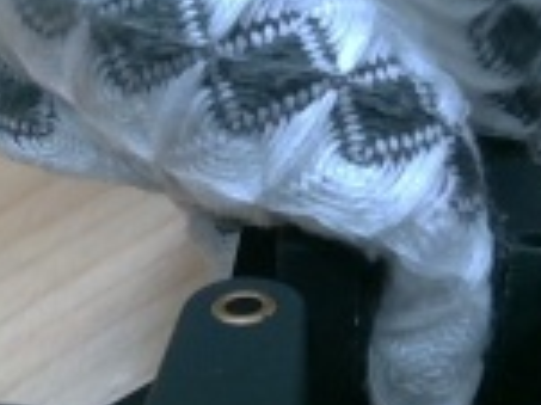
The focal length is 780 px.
Depth reading at the spot at pixel (166,245), in meters? Answer in JSON. Answer: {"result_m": 0.156}
what's the real distance the spot at pixel (446,84) to the spot at pixel (166,245)
In meters, please. Answer in JSON. Answer: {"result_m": 0.088}
the depth at the spot at pixel (320,48), in meters? Answer in JSON. Answer: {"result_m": 0.076}
What is the depth value of the spot at pixel (259,102), in meters? Answer in JSON. Answer: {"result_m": 0.077}
What depth would a depth sensor at the camera report for the spot at pixel (428,370), in meters? Answer in JSON. Answer: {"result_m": 0.080}
